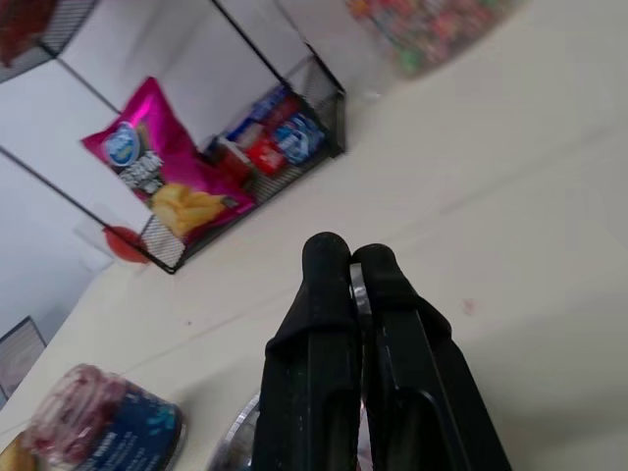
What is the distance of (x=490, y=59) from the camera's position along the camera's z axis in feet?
1.097

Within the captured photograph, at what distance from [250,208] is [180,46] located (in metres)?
0.289

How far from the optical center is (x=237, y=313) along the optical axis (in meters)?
0.336

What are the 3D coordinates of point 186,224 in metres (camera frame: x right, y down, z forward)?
(-0.158, -0.014, 0.496)

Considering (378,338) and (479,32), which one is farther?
(479,32)

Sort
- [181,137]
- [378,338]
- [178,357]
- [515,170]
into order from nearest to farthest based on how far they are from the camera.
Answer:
[378,338] → [515,170] → [178,357] → [181,137]

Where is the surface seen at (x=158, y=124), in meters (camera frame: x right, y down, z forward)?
(-0.174, -0.128, 0.443)

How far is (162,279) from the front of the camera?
553mm

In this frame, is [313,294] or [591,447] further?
[591,447]

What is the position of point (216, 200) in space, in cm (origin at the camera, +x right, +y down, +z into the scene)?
(-11.4, -4.2, 47.5)

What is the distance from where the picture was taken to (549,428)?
0.129 m

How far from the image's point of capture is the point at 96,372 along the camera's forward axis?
0.252 m

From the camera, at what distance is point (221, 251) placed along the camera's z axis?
1.522 feet

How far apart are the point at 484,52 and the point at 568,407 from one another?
1.061 feet

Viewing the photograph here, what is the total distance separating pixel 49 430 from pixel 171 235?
35.0 centimetres

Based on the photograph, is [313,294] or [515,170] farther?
[515,170]

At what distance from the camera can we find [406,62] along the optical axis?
0.404 metres

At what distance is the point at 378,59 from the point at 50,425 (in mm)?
436

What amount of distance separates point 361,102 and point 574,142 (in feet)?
0.966

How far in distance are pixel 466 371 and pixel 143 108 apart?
0.470m

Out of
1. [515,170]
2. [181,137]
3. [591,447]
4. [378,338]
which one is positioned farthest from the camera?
[181,137]

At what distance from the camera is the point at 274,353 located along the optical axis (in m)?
0.068

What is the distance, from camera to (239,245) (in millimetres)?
438
